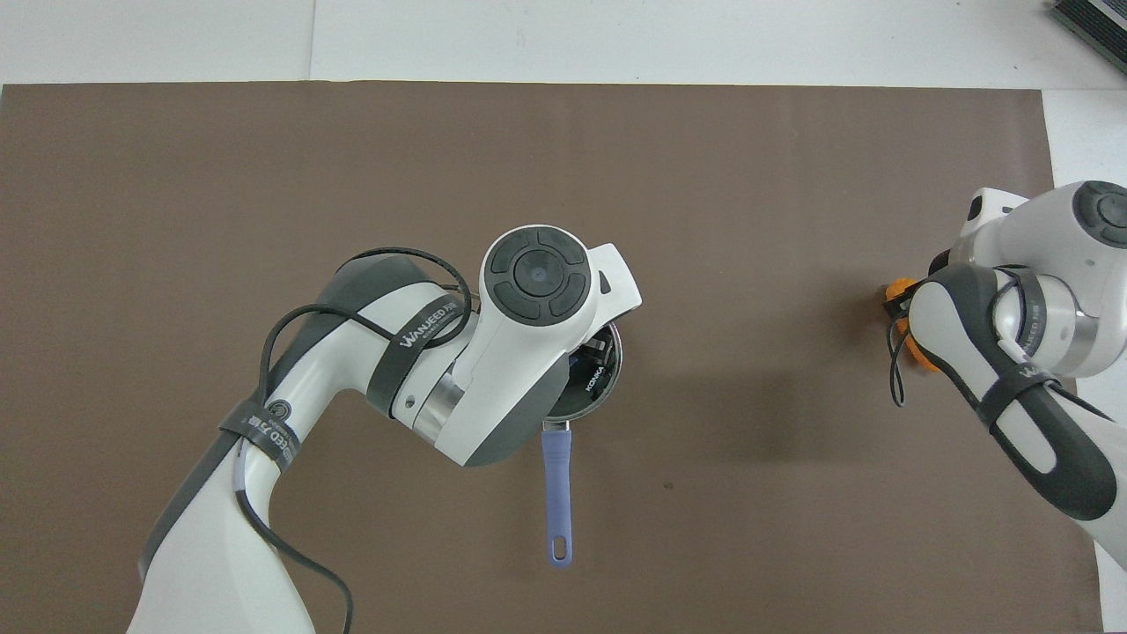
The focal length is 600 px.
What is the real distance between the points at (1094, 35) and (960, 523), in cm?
78.1
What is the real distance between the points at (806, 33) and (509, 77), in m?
0.473
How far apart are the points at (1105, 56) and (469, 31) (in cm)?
99.3
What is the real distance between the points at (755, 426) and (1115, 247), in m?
0.453
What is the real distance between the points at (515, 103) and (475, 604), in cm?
73.0
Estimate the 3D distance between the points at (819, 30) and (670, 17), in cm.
23.6
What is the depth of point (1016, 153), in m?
0.925
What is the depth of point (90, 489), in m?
0.826
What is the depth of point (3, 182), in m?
0.900
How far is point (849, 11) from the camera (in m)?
0.963
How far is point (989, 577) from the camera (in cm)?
83.4
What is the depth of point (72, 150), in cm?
92.0
